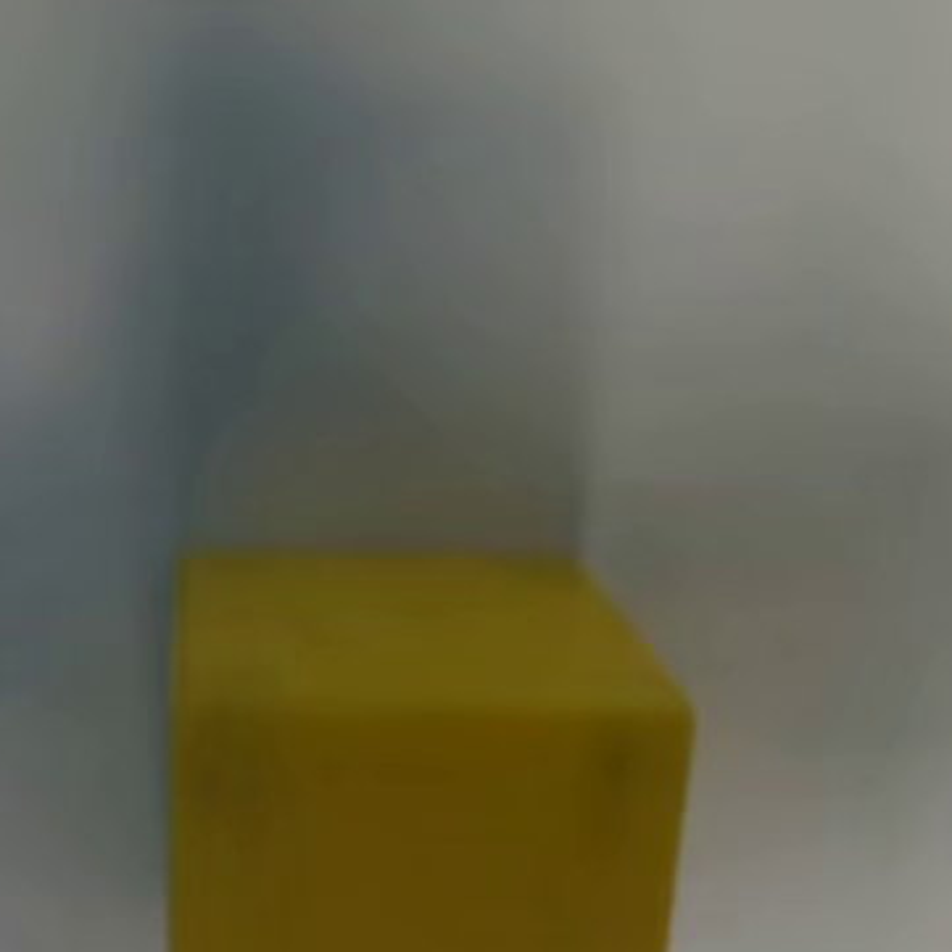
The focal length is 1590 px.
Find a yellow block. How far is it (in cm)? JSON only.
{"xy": [436, 747], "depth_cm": 12.9}
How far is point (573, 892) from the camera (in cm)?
13.4
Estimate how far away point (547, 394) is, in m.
0.164
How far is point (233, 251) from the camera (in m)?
0.158
